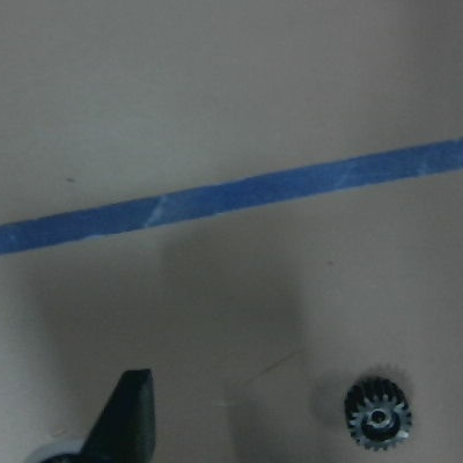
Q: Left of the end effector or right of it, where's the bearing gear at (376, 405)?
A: Right
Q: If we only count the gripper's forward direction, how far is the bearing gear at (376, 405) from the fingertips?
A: Around 0.021 meters
